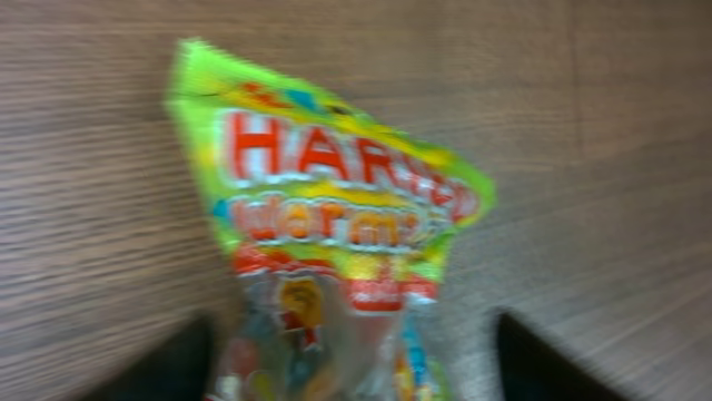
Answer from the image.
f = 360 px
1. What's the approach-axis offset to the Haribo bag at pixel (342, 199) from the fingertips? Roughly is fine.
Approximately 6 centimetres.
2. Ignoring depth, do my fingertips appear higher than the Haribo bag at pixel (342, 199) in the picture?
No.
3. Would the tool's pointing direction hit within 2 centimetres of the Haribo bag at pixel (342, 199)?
yes
